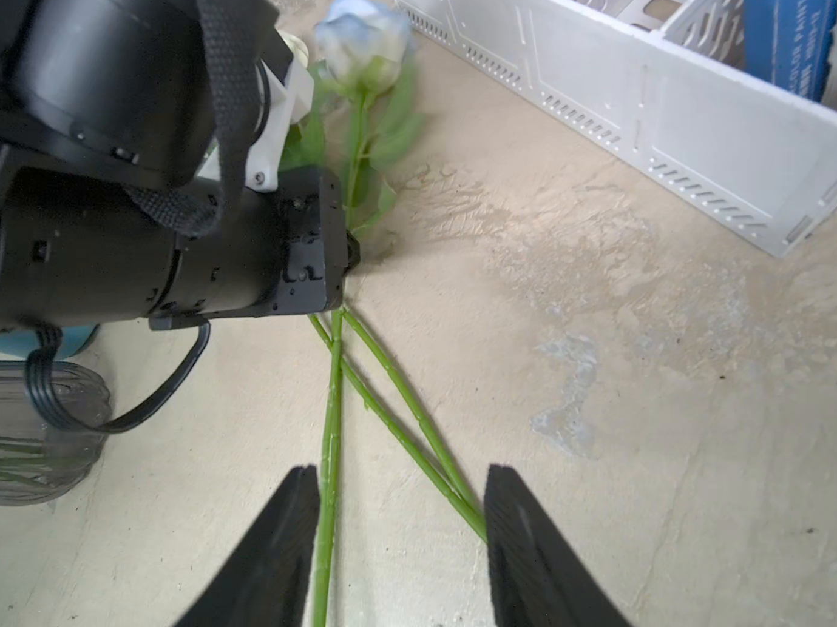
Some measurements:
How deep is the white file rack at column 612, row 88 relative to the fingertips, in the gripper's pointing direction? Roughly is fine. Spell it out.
Seventeen centimetres
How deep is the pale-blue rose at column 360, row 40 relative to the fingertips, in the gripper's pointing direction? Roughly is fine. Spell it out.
Twenty-seven centimetres
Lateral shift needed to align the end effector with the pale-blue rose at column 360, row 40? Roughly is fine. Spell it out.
Three centimetres left
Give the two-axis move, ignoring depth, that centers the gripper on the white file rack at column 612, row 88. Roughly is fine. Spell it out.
Eleven centimetres right; seven centimetres up
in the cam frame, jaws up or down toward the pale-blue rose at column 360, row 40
Up
